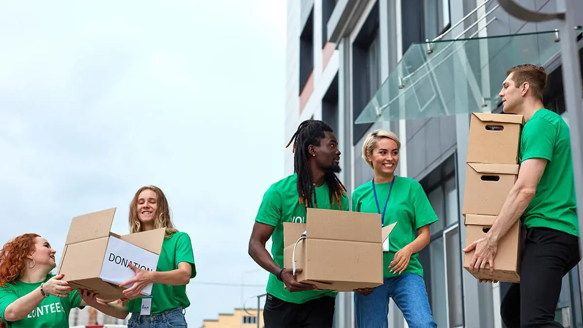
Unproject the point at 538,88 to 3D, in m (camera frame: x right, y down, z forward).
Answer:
(1.38, -0.42, 4.18)

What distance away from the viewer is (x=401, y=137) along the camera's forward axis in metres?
11.9

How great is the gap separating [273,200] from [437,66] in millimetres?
3736

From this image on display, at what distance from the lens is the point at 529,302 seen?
12.0 ft

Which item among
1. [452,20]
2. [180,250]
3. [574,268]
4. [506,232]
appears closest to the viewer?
[506,232]

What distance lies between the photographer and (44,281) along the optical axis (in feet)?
17.4

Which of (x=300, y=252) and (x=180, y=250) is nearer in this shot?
(x=300, y=252)

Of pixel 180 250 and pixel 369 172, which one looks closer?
pixel 180 250

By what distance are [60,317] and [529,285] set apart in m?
3.15

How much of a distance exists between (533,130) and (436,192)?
699 cm

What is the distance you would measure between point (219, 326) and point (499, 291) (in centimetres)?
6323

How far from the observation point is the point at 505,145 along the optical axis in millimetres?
4066

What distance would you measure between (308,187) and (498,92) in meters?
3.80

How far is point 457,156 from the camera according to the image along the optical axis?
29.8 ft

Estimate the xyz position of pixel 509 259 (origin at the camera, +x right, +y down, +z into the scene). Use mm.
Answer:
(1120, 490, 3832)

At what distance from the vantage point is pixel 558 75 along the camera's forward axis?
7.04 meters

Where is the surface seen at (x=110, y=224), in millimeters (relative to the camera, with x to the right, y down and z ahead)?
(-1102, 366, 4527)

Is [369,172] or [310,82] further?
[310,82]

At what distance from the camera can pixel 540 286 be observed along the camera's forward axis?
3.64m

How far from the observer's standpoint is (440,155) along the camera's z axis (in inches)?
388

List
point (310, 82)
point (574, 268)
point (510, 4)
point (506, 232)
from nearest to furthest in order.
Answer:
1. point (510, 4)
2. point (506, 232)
3. point (574, 268)
4. point (310, 82)

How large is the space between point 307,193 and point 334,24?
465 inches

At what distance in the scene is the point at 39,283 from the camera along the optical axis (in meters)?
5.26
